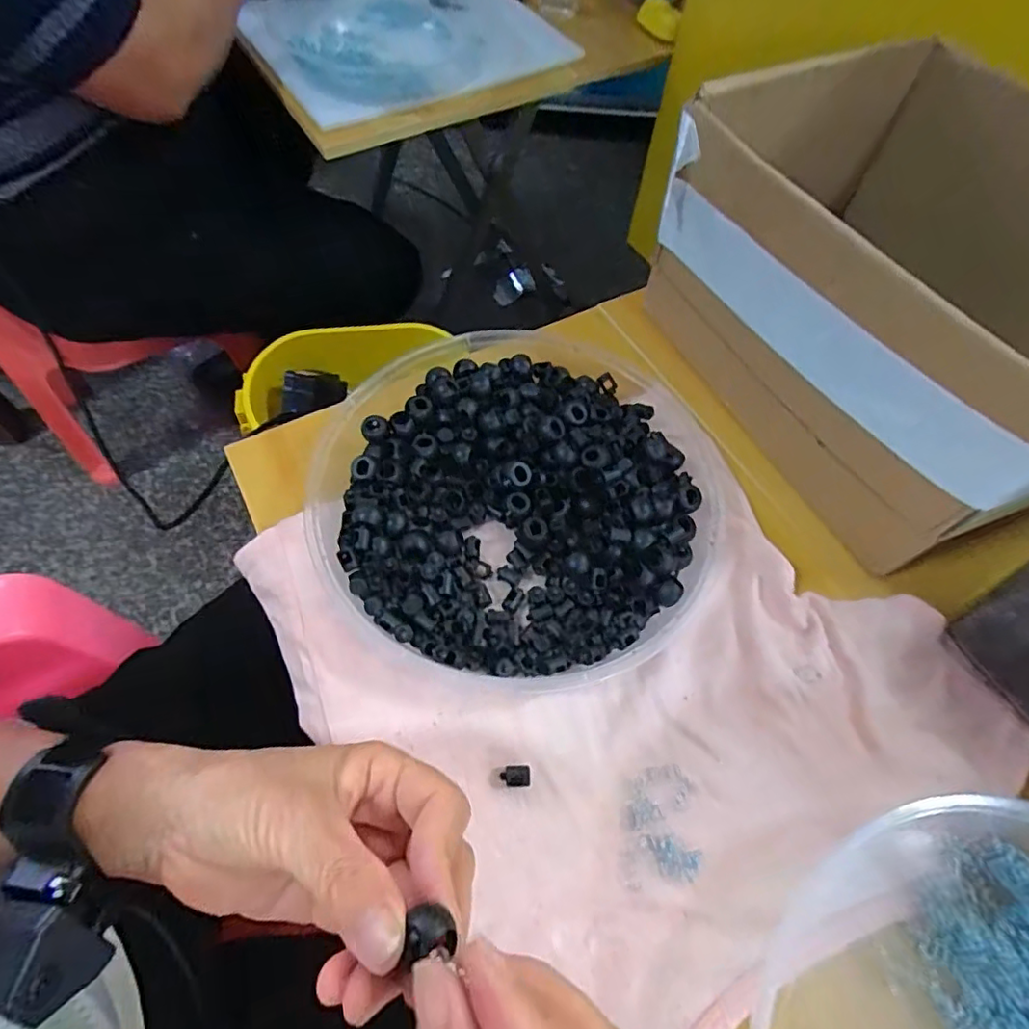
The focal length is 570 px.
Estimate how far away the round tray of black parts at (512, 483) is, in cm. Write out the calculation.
Opposite edges: (309, 509), (718, 509)
Actual size ≈ 24.8 cm
Size in pixels = 718 - 309 = 409 px
Depth = focal length × actual size / size in pixels = 570 × 24.8 / 409 = 34.6 cm
